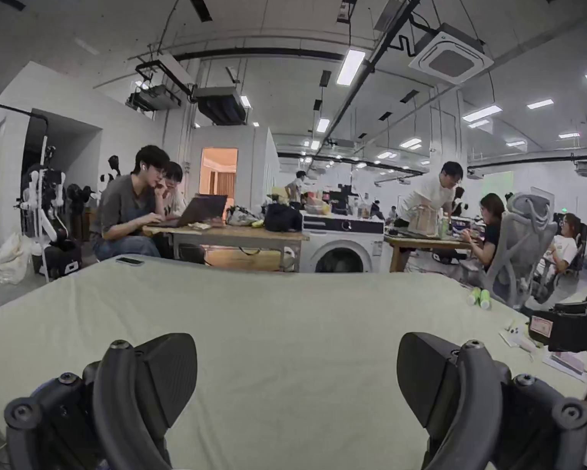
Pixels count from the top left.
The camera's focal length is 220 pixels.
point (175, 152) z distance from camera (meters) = 5.169
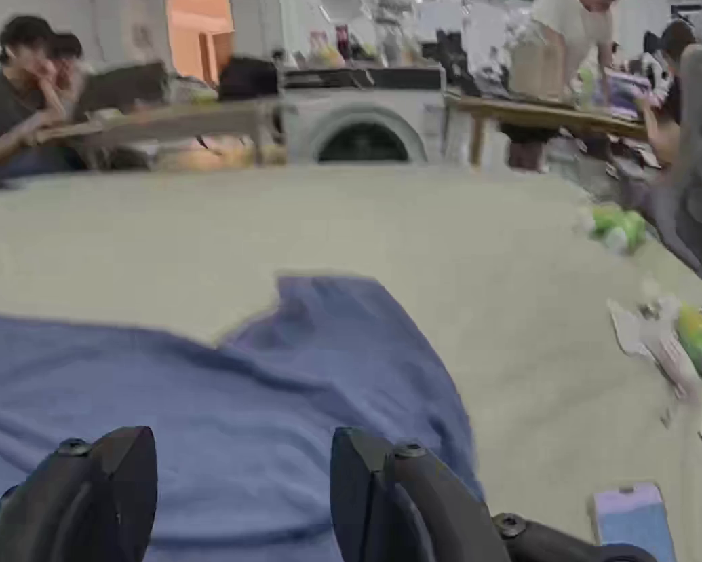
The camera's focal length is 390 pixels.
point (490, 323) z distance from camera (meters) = 0.423
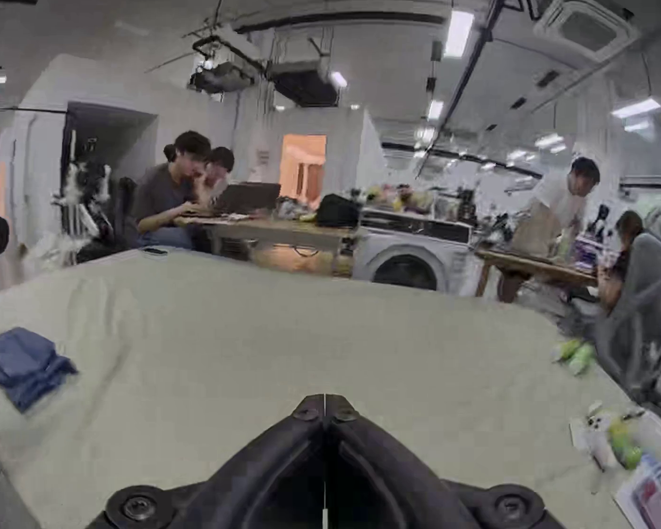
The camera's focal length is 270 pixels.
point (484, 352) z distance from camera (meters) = 0.589
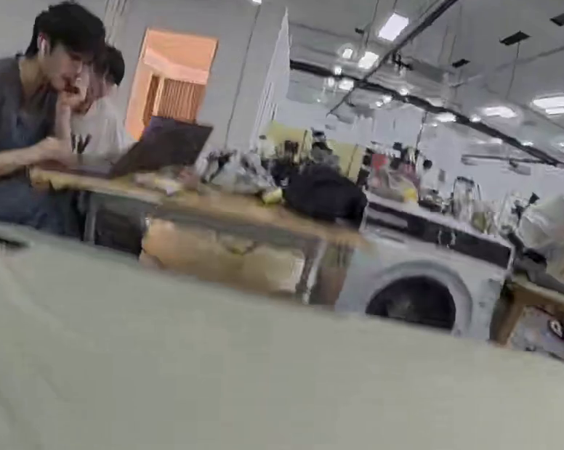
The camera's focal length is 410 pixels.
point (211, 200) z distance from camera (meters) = 1.154
